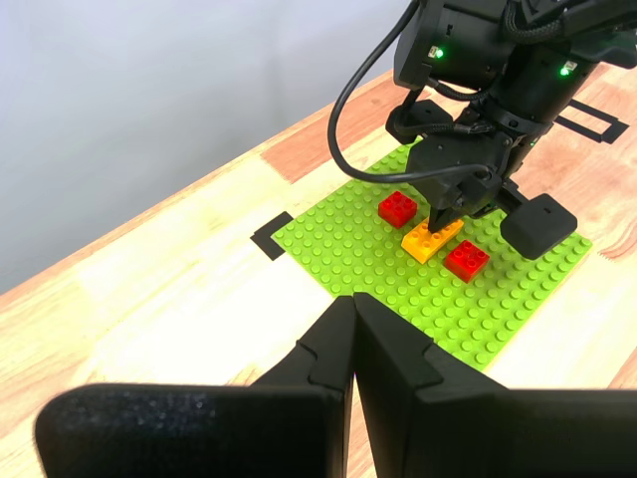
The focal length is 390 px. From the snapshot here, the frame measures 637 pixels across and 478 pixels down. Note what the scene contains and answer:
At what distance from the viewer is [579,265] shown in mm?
415

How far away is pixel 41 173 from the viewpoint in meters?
0.881

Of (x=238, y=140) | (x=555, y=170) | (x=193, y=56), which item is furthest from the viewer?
(x=238, y=140)

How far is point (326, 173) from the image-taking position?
51.4 cm

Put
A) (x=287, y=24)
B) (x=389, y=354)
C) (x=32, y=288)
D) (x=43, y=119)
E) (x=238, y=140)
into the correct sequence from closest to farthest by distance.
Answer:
(x=389, y=354) → (x=32, y=288) → (x=43, y=119) → (x=287, y=24) → (x=238, y=140)

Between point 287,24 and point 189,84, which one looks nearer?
point 189,84

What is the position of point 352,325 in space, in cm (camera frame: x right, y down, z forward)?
(0.8, 1.9, 8.4)

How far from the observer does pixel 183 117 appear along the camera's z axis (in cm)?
104.0

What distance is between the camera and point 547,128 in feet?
0.982

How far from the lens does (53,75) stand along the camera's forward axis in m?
0.783

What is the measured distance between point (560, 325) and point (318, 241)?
258 mm

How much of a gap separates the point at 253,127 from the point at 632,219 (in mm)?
1012

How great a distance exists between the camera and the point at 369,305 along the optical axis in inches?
3.73

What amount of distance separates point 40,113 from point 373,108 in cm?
69.8

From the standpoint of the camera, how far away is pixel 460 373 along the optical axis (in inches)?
2.43

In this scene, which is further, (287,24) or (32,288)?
(287,24)

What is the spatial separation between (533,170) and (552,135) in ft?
0.274

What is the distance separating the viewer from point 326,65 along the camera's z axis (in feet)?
4.164

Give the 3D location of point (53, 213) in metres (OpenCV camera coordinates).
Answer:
(-0.648, -0.061, 0.957)

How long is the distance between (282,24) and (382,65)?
48.3 centimetres

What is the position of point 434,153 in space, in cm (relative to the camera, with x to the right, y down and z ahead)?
(9.1, -6.5, 29.9)

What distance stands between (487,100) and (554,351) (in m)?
0.239

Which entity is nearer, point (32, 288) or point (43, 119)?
point (32, 288)
